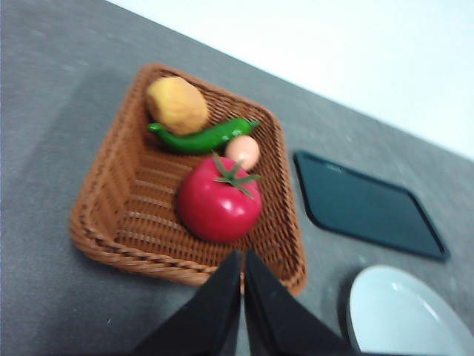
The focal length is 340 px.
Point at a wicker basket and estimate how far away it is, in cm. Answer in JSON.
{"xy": [126, 226], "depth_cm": 31.0}
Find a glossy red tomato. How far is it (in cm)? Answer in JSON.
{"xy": [215, 209], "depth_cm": 29.3}
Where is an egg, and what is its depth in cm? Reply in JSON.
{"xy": [242, 148], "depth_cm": 41.4}
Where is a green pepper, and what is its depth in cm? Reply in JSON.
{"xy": [211, 139], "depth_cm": 41.9}
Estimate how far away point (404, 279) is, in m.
0.435
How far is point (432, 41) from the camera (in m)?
0.741
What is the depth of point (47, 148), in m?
0.342
